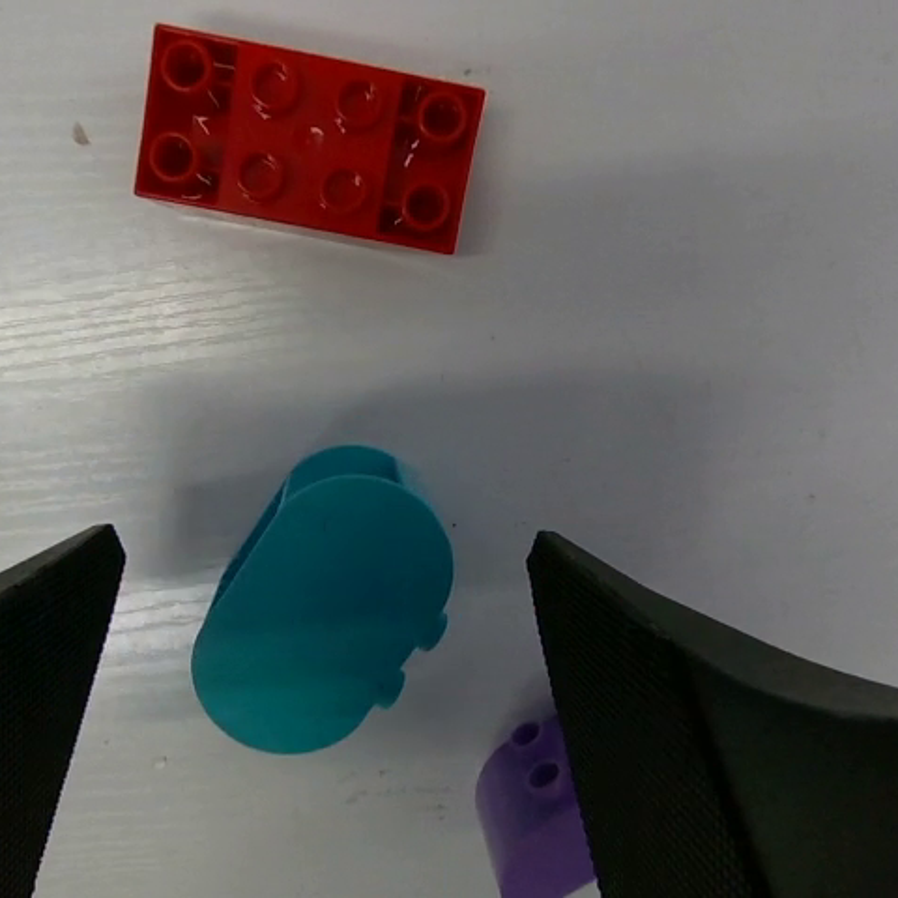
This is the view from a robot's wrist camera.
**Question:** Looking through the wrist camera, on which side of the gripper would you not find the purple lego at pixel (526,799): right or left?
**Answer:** left

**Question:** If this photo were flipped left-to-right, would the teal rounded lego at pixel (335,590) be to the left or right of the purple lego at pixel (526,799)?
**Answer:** right

